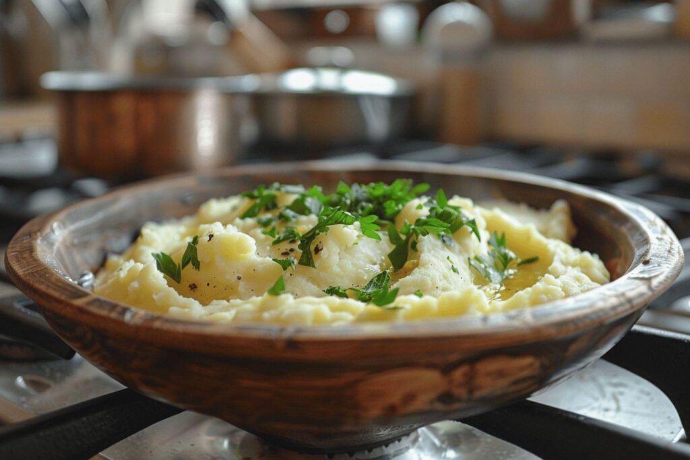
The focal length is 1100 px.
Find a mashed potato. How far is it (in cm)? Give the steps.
Pixel: (346, 264)
Edges: (98, 275), (598, 257)
Span in pixels = sqrt((598 - 98)^2 + (275 - 257)^2) = 500 px
Real span ≈ 19.0 cm
Depth = focal length * real span / span in pixels = 1100 * 19.0 / 500 = 41.8 cm
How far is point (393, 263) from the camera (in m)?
0.426
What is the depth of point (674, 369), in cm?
41.0
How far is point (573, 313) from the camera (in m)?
0.334
